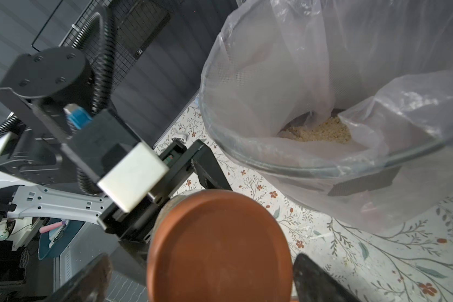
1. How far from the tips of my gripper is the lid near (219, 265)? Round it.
1 cm
